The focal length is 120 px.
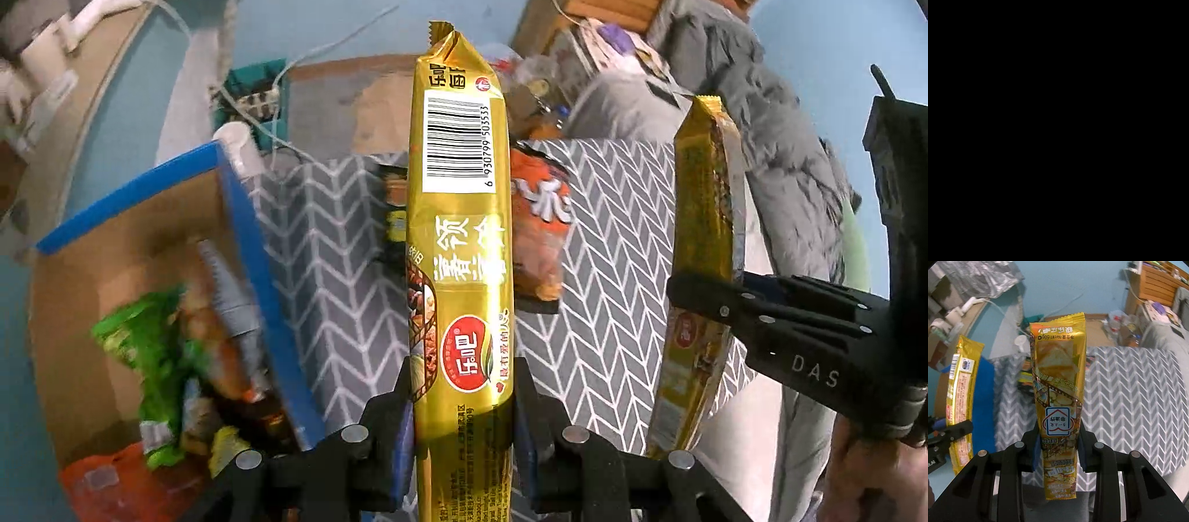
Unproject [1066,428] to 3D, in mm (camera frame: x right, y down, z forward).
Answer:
(6, 27, 88)

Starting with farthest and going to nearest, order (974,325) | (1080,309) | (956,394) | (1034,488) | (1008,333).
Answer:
(1080,309), (1008,333), (974,325), (1034,488), (956,394)

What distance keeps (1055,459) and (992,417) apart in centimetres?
29.1

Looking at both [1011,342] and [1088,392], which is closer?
[1088,392]

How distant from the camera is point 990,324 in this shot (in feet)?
2.348

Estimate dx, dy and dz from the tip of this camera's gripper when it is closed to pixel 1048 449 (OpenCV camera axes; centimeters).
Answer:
(-1.0, 1.1, -3.7)

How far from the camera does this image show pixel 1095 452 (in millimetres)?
72

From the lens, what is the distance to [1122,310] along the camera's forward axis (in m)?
1.004

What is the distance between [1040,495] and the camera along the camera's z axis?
0.757 ft

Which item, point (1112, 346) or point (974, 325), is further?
point (1112, 346)

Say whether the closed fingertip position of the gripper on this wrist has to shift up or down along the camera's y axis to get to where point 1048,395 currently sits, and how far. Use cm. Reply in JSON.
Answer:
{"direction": "up", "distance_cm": 3.3}

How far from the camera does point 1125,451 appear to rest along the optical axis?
23.3cm

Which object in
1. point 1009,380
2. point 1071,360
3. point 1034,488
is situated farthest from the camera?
point 1009,380

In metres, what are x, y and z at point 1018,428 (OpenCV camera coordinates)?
(-0.103, 0.094, 0.297)

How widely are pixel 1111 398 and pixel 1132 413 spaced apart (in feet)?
0.214

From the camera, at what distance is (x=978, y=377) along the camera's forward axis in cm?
27.7

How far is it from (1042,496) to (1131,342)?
3.526ft

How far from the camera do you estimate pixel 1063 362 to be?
7.9 centimetres

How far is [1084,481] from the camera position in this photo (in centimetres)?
22.9

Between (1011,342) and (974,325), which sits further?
(1011,342)

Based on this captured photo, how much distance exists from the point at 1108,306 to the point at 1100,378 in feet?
3.903

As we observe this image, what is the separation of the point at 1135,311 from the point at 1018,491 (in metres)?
1.322

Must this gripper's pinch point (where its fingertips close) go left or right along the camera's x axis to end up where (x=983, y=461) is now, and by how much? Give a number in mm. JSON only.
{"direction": "left", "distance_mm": 48}

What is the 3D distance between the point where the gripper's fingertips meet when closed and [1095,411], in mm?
169

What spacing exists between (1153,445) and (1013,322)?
4.367ft

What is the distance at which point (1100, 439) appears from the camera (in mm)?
254

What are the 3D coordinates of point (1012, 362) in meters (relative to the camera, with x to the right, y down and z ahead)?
(-0.144, -0.090, 0.361)
